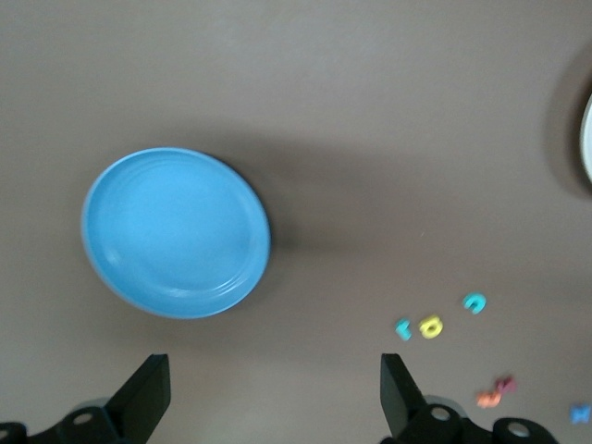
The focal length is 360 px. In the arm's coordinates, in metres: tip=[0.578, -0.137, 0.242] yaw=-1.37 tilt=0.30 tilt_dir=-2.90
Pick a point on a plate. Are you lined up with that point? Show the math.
Plate: at (177, 231)
Where the gripper would land: (285, 196)
Gap right in the picture ≈ -0.123 m
Gap up in the picture ≈ -0.037 m
Picture right, in the arm's axes = (cos(yaw), sin(yaw)) = (cos(-1.37), sin(-1.37)) = (0.199, -0.980)
Picture up, in the arm's axes = (-sin(yaw), cos(yaw)) = (0.980, 0.199)
Move = gap right × picture right + gap up × picture up = -0.123 × (0.199, -0.980) + (-0.037) × (0.980, 0.199) = (-0.061, 0.113) m
New position = tip + move = (0.578, -0.137) + (-0.061, 0.113) = (0.517, -0.024) m
Length of the move = √((-0.061)² + 0.113²) = 0.128 m
Lined up (within 0.02 m)? 0.128 ≥ 0.02, so no
